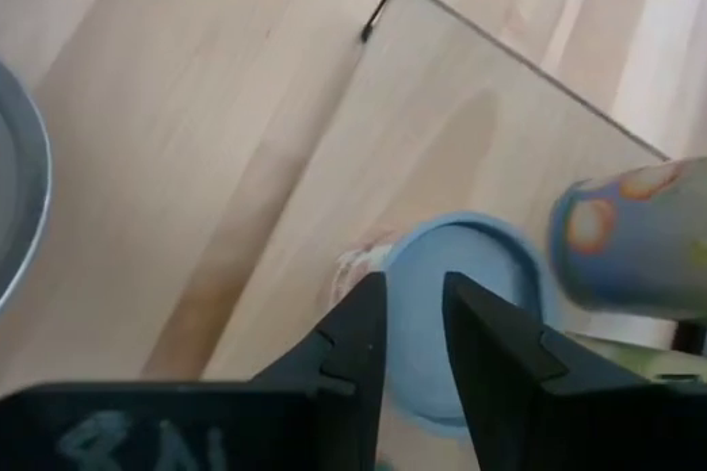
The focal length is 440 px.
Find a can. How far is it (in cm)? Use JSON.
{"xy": [675, 236], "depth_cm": 15.0}
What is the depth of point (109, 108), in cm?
19.4
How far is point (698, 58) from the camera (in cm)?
32.6
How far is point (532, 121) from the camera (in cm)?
21.4
